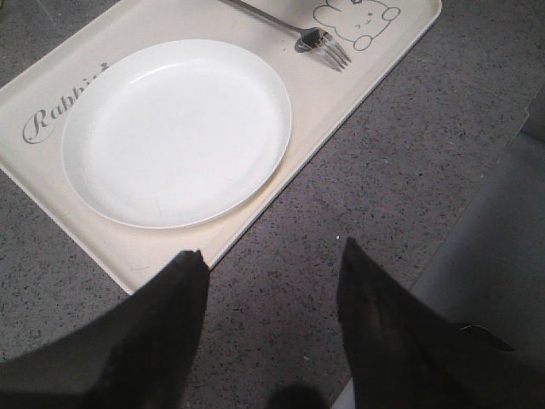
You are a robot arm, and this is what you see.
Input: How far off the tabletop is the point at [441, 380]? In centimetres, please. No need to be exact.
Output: 20 cm
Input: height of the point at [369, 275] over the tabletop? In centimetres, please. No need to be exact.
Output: 18 cm
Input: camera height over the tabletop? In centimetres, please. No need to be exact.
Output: 28 cm
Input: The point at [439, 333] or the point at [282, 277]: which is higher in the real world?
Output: The point at [439, 333]
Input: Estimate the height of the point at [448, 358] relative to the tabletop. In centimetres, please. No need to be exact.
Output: 20 cm
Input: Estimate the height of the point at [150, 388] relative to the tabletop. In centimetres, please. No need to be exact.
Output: 19 cm
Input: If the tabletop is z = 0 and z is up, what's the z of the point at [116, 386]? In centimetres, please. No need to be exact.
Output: 21 cm
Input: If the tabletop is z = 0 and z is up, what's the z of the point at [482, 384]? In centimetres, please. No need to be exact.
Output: 21 cm
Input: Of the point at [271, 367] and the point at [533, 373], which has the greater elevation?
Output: The point at [533, 373]
